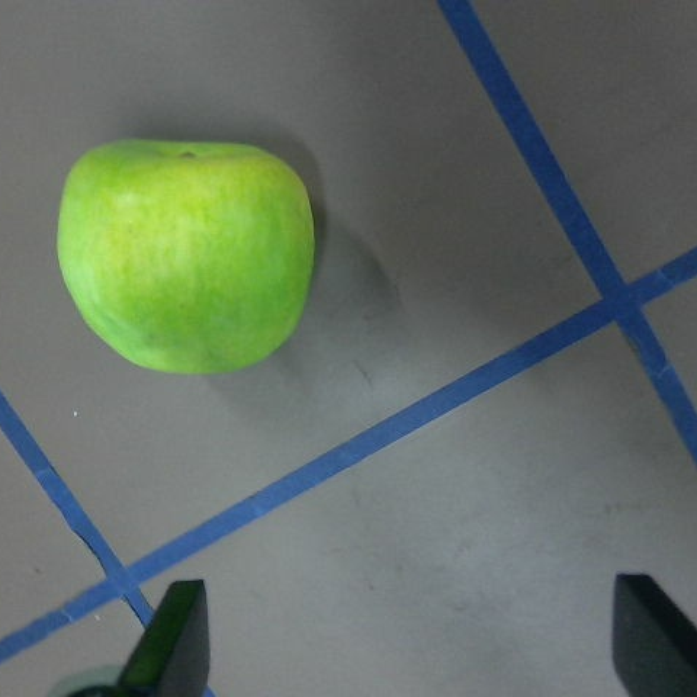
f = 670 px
Question: How much farther forward along the gripper's pointing direction is the green apple at x=186, y=238 than the fingertips? Write numbers in words.
Answer: Four centimetres.

Question: the move, not forward, that aims the claw at the green apple at x=186, y=238? Write numbers in words.
Answer: Left: six centimetres, up: nine centimetres.

